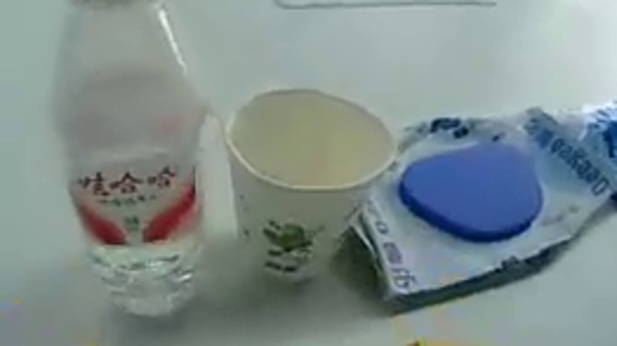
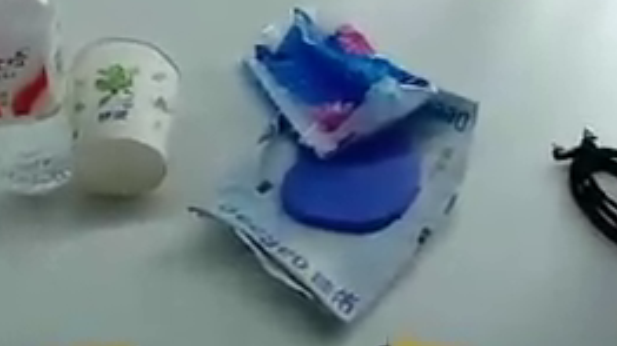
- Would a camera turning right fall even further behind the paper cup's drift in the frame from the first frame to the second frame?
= yes
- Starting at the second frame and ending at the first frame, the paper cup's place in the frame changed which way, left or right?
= right
